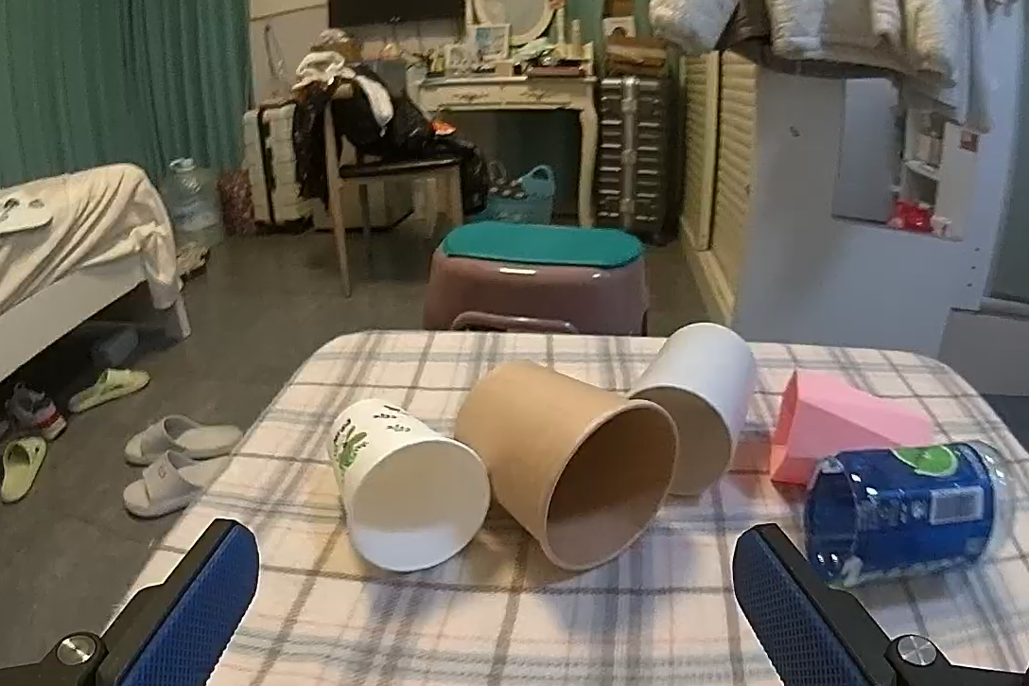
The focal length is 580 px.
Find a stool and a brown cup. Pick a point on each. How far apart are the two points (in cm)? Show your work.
Stool: at (497, 274), depth ≈ 82.1 cm
Brown cup: at (570, 424), depth ≈ 24.9 cm
Offset in the image plane ≈ 15.3 cm
Depth offset = 82.1 - 24.9 = 57.2 cm
Total distance = √(offset in the image plane² + depth offset²) = √(15.3² + 57.2²) = 59.2 cm
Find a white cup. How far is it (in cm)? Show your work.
Position in the image: (412, 488)
Opposite edges: (341, 497), (482, 462)
Size in the image = √((482 - 341)² + (497 - 462)²) = 145 px
True size ≈ 6.8 cm
Depth = focal length × true size / size in the image = 580 × 6.8 / 145 = 27.2 cm
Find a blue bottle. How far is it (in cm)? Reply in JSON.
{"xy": [880, 509], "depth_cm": 21.3}
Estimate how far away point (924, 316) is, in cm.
118.2
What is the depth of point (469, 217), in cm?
188.5
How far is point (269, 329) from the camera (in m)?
1.771
